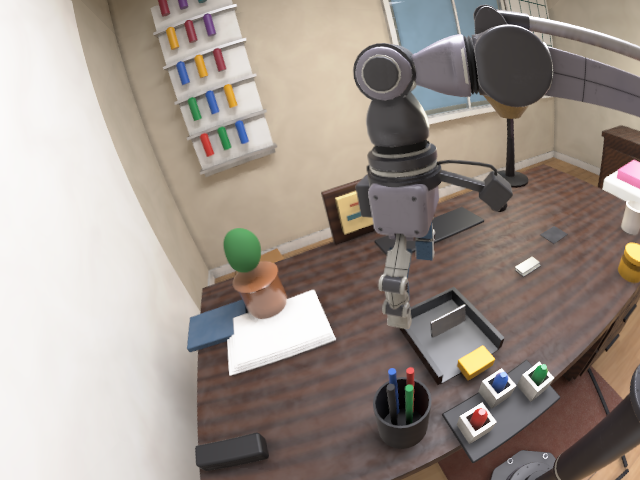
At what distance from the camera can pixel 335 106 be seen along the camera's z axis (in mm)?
2152

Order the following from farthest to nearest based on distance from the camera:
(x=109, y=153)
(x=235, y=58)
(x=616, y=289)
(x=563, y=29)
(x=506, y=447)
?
(x=235, y=58) > (x=109, y=153) > (x=506, y=447) > (x=616, y=289) > (x=563, y=29)

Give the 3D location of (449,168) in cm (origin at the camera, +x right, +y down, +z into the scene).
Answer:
(128.9, -71.2, 269.8)

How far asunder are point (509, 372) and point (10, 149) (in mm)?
1353

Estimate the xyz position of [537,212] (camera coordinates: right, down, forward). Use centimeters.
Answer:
(87.8, -11.1, 96.8)

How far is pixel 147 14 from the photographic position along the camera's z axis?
1422 mm

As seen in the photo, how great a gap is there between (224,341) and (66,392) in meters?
0.488

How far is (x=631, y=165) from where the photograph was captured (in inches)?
37.58

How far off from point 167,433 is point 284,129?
204.9 cm

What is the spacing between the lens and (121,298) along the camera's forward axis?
2.939 feet

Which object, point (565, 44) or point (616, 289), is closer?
point (616, 289)

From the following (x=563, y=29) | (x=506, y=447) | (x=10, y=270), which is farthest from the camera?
(x=506, y=447)

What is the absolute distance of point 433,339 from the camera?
2.152 ft

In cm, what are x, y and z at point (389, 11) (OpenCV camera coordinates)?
(55.5, -182.3, 182.6)

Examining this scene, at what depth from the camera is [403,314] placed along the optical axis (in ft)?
0.863

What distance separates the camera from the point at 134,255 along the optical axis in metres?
1.105

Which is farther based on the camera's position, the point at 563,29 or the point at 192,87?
the point at 192,87

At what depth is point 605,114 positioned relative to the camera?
2012 millimetres

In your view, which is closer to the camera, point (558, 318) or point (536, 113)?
point (558, 318)

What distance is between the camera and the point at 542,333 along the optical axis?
0.564m

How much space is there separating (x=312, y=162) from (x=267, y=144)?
1.393 feet

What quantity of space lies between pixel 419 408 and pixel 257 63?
7.208 ft

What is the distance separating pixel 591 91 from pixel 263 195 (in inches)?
90.62
